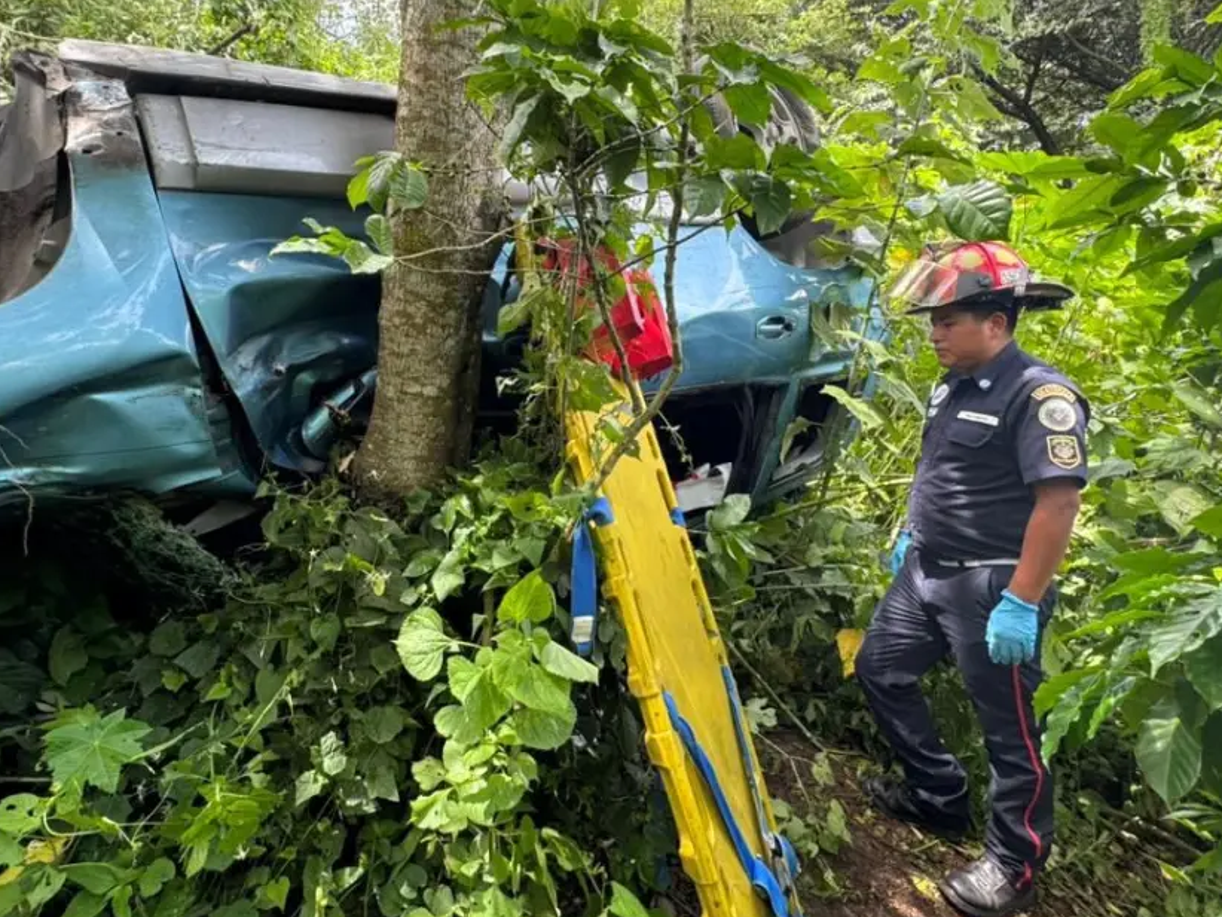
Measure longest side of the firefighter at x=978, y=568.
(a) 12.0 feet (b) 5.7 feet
b
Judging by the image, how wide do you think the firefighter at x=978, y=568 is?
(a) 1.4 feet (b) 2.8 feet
a
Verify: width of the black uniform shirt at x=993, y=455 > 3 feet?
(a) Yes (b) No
b
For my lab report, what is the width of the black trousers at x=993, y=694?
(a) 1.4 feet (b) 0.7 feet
a
